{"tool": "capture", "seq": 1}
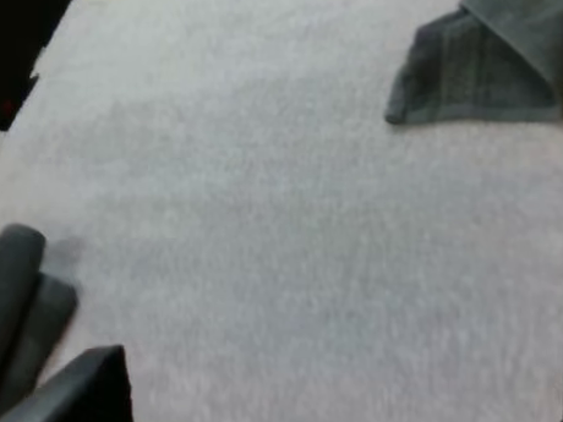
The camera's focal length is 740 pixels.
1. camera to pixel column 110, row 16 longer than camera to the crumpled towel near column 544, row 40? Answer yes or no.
yes
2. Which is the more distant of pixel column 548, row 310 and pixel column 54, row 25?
That's pixel column 54, row 25.
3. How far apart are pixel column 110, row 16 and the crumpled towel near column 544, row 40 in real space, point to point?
Roughly 21.0 in.
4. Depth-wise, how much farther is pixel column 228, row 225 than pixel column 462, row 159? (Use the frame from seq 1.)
By about 3.4 in.
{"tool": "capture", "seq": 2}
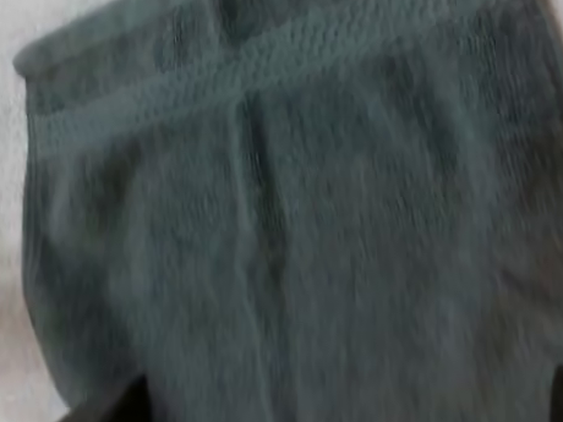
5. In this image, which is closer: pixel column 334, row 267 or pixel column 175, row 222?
Closer: pixel column 334, row 267
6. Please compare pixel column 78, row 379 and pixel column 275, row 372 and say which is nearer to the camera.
Pixel column 275, row 372 sits closer.
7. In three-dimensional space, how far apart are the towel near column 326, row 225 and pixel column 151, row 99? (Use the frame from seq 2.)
Just about 4.6 in.
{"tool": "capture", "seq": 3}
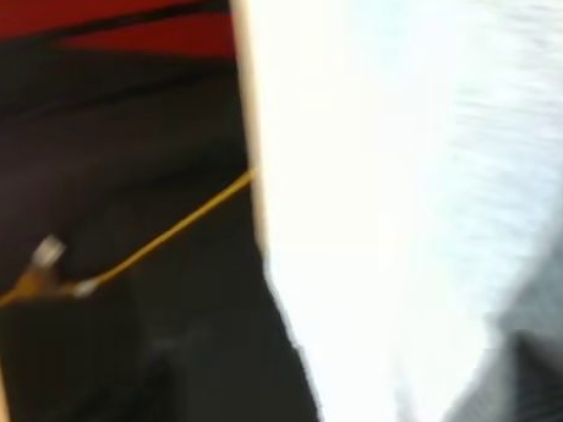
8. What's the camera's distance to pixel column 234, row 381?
Pixel column 234, row 381 sits about 39.5 in away.
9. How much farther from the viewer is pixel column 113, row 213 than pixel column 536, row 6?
Around 40.0 in, I think.
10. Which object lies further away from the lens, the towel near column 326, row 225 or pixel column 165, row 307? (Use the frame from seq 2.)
My answer is pixel column 165, row 307.
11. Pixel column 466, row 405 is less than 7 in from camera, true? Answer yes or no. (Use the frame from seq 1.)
no
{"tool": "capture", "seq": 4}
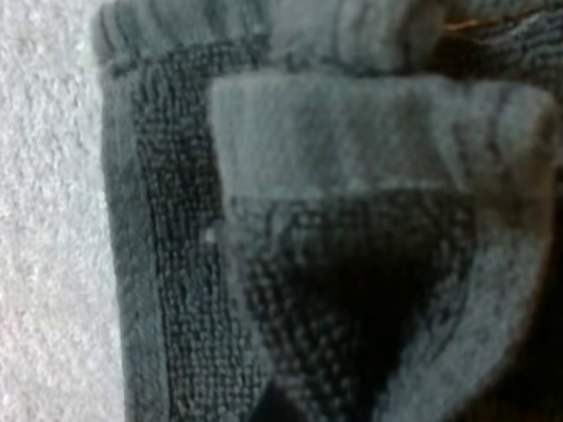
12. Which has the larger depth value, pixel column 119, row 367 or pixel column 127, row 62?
Probably pixel column 119, row 367.
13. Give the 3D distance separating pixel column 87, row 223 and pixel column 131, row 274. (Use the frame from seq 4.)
approx 1.3 in
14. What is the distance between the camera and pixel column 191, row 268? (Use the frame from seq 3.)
About 47.8 in from the camera.
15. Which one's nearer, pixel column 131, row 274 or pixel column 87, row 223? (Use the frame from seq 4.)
pixel column 131, row 274
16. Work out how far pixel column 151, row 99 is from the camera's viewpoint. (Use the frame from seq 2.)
Somewhere near 14.8 in.
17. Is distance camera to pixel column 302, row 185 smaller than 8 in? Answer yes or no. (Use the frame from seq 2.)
no
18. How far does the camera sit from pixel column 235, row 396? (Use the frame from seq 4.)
It's 5.8 in away.
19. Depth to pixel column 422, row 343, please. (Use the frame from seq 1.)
Pixel column 422, row 343 sits about 15.3 in away.
